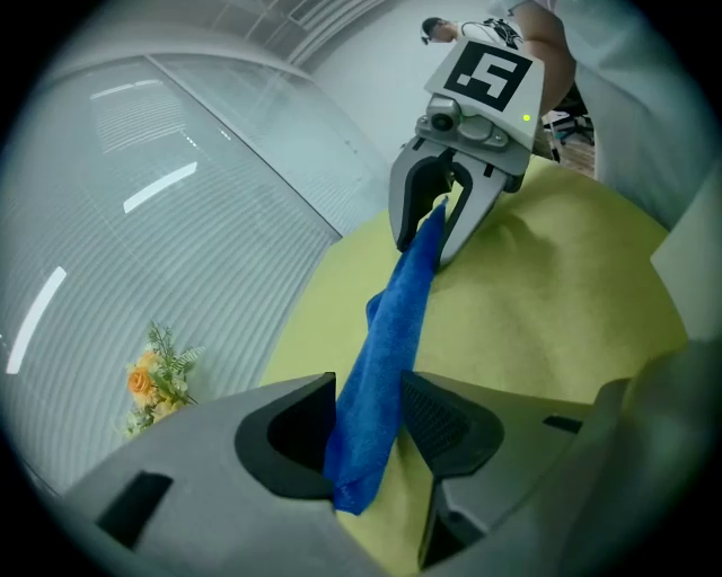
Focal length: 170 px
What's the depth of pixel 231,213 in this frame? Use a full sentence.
Relative to the camera, pixel 231,213 sits at a depth of 37.6cm.
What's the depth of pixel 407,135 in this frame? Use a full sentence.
Relative to the camera, pixel 407,135 sits at a depth of 160.7cm.
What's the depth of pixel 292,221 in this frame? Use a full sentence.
Relative to the camera, pixel 292,221 sits at a depth of 54.3cm.
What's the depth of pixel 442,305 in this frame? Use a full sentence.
Relative to the camera, pixel 442,305 sits at a depth of 14.8cm.
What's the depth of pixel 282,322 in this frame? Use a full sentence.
Relative to the camera, pixel 282,322 sits at a depth of 41.5cm.
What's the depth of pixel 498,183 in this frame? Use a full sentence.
Relative to the camera, pixel 498,183 sits at a depth of 10.5cm.
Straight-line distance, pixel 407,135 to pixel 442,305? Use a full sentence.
The direct distance between pixel 407,135 and pixel 442,305 works out to 238.9cm.
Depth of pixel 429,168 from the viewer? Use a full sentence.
The estimated depth of pixel 429,168 from the camera is 13.6cm.
